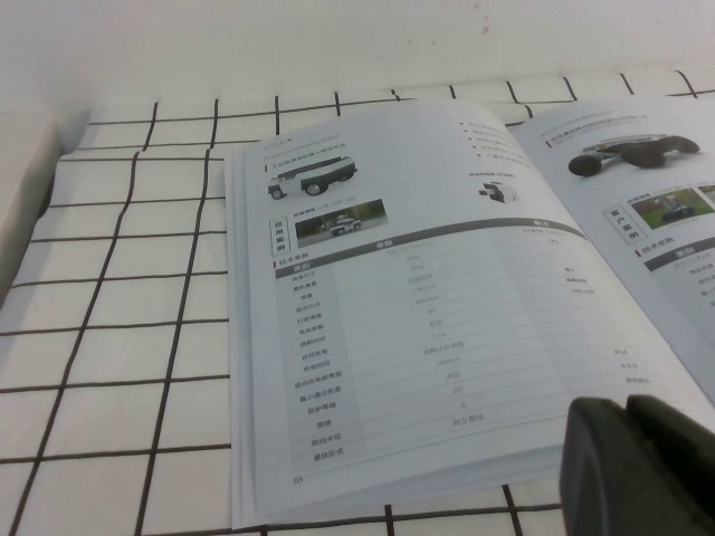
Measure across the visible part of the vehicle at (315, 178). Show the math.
True span ≈ 5.7 cm
Edge pixels: (268, 192), (355, 168)
Span in the image = sqrt((355 - 268)^2 + (192 - 168)^2) = 90 px
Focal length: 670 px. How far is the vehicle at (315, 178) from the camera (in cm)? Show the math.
Depth = focal length * true span / span in the image = 670 * 5.7 / 90 = 42.4 cm
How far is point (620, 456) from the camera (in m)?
0.090
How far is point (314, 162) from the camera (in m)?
0.438
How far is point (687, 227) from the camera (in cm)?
36.7
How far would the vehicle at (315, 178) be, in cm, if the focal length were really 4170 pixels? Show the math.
Depth = focal length * true span / span in the image = 4170 * 5.7 / 90 = 264.1 cm
